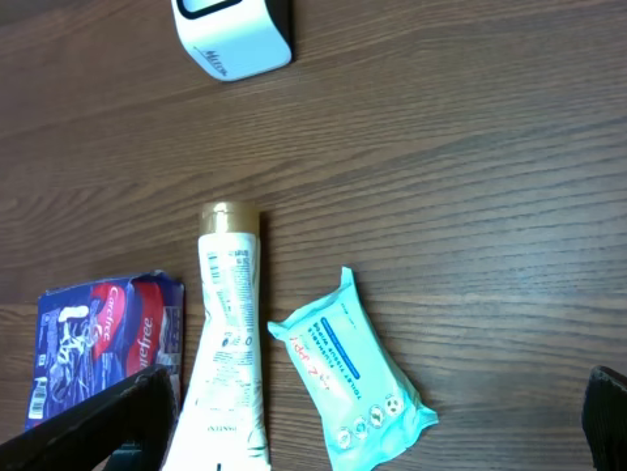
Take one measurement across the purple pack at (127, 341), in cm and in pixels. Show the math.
Actual size ≈ 12.2 cm
Opposite edges: (34, 360), (180, 332)
Apparent size = √((180 - 34)² + (360 - 332)²) = 149 px
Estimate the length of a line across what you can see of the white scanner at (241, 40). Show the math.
Actual size ≈ 9.3 cm
Opposite edges: (180, 40), (288, 40)
Apparent size = 288 - 180 = 108 px
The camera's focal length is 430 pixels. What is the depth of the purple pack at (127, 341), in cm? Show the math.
Distance = focal length × actual size / apparent size = 430 × 12.2 / 149 = 35.2 cm
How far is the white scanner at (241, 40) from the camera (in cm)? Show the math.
Distance = focal length × actual size / apparent size = 430 × 9.3 / 108 = 37.0 cm
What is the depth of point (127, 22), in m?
0.49
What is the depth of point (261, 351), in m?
0.35
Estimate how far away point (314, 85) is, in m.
0.38
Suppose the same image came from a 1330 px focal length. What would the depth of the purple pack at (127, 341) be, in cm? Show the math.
Distance = focal length × actual size / apparent size = 1330 × 12.2 / 149 = 108.9 cm
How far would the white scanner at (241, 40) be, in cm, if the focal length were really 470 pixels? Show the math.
Distance = focal length × actual size / apparent size = 470 × 9.3 / 108 = 40.5 cm
